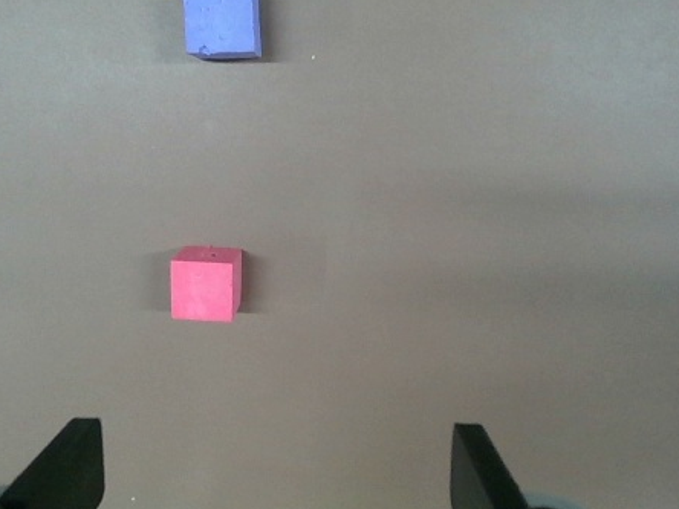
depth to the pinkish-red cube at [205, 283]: 56.4 centimeters.
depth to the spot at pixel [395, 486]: 68.4 centimeters.
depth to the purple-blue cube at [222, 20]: 51.0 centimeters.
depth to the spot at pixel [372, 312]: 63.5 centimeters.
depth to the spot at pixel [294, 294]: 62.8 centimeters.
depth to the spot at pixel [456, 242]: 61.9 centimeters.
